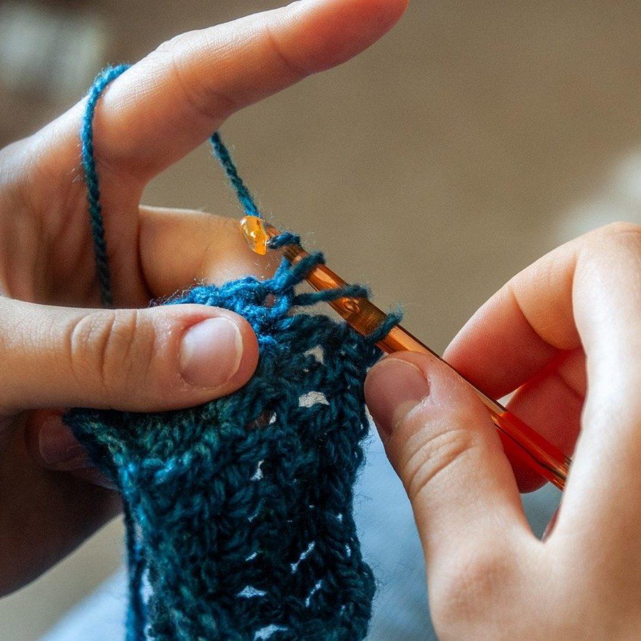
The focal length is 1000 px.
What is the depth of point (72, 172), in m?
0.239
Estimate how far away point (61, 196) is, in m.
0.240
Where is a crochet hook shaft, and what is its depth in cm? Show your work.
Pixel: (406, 342)
Endpoints: (242, 218), (565, 475)
Size in pixels = √((565 - 242)² + (475 - 218)²) = 413 px
Physical size ≈ 8.6 cm
Depth = focal length · physical size / size in pixels = 1000 · 8.6 / 413 = 20.8 cm
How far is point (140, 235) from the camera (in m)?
0.254
